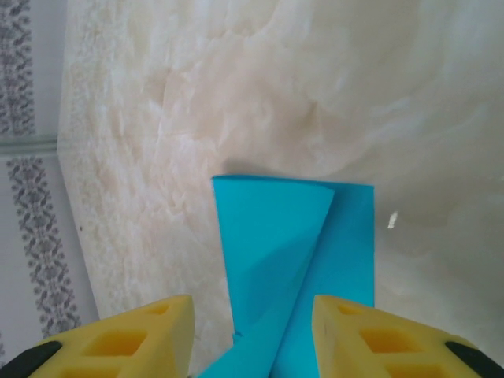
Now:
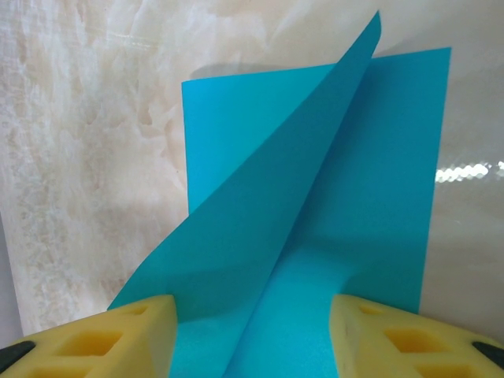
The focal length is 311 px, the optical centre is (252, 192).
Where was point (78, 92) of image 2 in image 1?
[133, 193]
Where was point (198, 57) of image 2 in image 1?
[189, 163]
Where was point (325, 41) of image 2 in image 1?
[238, 148]
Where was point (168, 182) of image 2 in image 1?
[190, 240]
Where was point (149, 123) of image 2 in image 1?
[174, 205]
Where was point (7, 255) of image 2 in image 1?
hidden
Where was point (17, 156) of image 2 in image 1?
[101, 246]
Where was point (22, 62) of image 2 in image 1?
[98, 179]
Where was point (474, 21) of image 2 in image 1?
[283, 133]
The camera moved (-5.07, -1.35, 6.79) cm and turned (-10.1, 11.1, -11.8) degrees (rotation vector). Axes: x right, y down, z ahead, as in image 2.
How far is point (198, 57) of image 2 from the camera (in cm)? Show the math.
In image 1: (189, 163)
Lens distortion: small
Without the rotation = (189, 163) rotated by (10.1, -11.1, 11.8) degrees = (134, 83)
Shift in x = 134 - 198 = -64 px
Pixels from centre = 134 - 252 = -118 px
Depth = (focal length × move right - pixels from centre × move ahead) / shift = (311 × (-5.07) - (-118) × 6.79) / (-64) = (-1576.77 - (-801.22)) / (-64) = -775.55 / (-64) = 12.1 cm
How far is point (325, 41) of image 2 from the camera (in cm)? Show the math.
In image 1: (238, 148)
Lens distortion: small
Without the rotation = (238, 148) rotated by (10.1, -11.1, 11.8) degrees = (191, 80)
Shift in x = 191 - 325 = -134 px
Pixels from centre = 191 - 252 = -61 px
Depth = (focal length × move right - pixels from centre × move ahead) / shift = (311 × (-5.07) - (-61) × 6.79) / (-134) = (-1576.77 - (-414.19)) / (-134) = -1162.58 / (-134) = 8.7 cm
